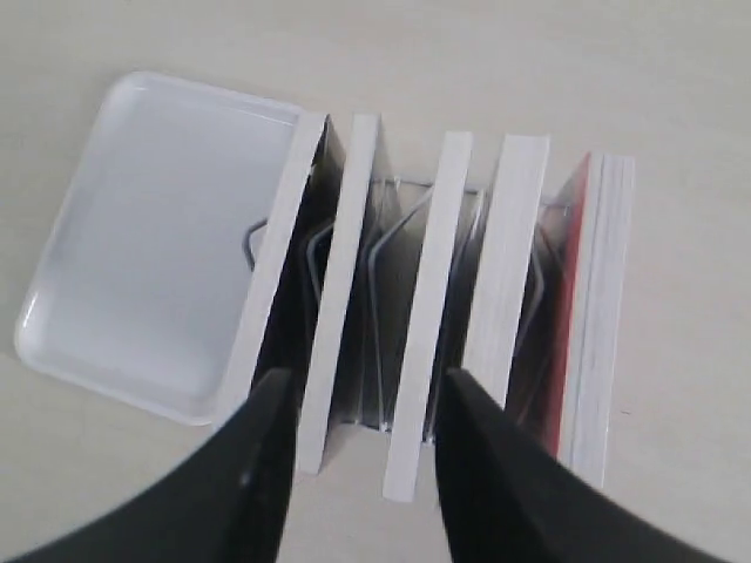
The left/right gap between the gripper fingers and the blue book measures 2.3 centimeters right.
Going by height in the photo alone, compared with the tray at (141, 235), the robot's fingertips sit lower.
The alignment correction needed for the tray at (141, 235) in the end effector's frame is 18.4 centimeters left and 7.5 centimeters down.
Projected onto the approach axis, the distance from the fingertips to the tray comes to 34.8 centimeters.
